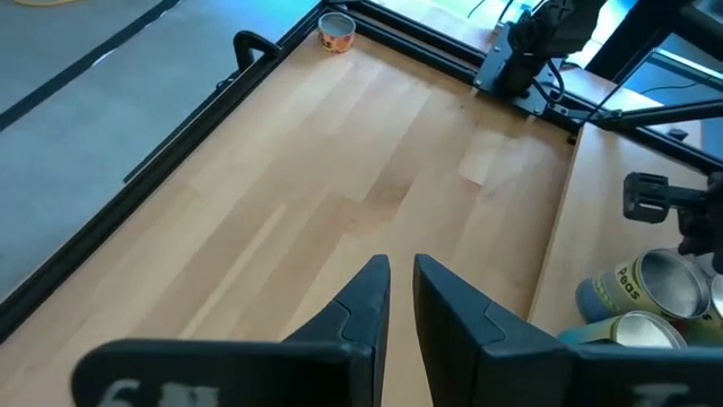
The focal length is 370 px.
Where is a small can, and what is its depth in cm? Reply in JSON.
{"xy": [337, 26], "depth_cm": 63.8}
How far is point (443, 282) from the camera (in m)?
0.085
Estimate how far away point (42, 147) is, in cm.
142.2
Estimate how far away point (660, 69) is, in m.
0.805
